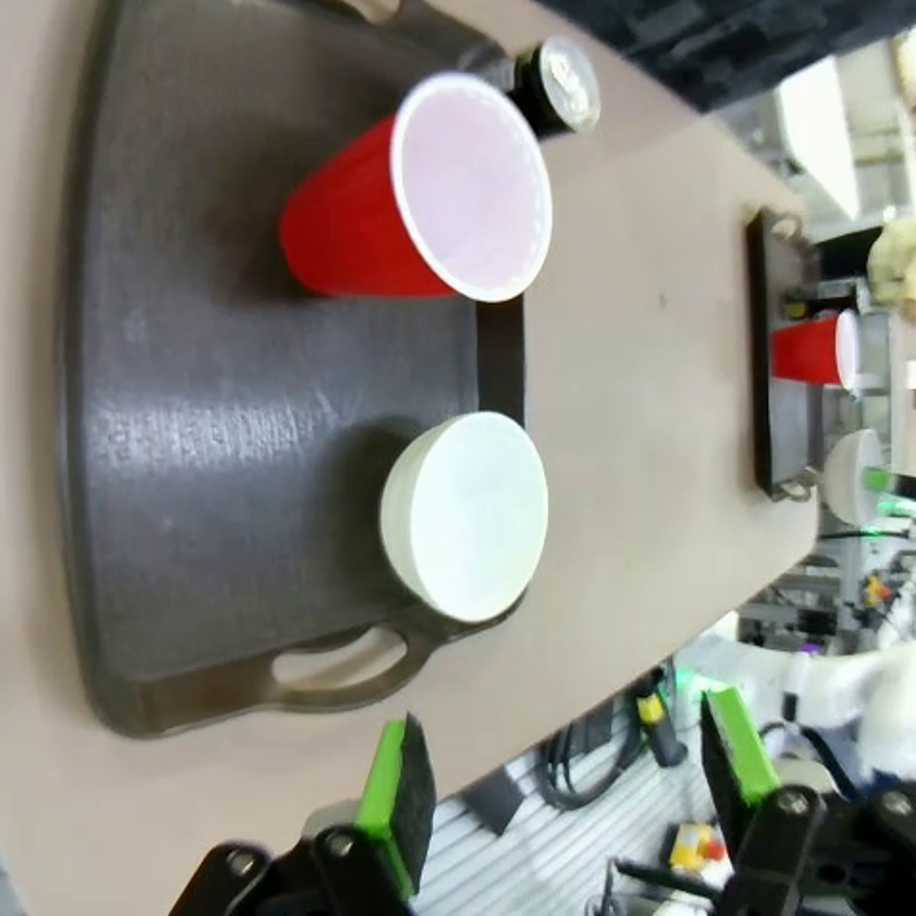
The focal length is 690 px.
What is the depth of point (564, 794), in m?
0.881
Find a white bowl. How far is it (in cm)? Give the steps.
Pixel: (464, 514)
Edge pixels: (463, 414), (463, 623)
Size in the image = 623 - 414 = 209 px
True size ≈ 11.4 cm
Depth = focal length × true size / size in the image = 690 × 11.4 / 209 = 37.6 cm
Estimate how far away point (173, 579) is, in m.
0.304
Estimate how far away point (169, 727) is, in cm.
28.0
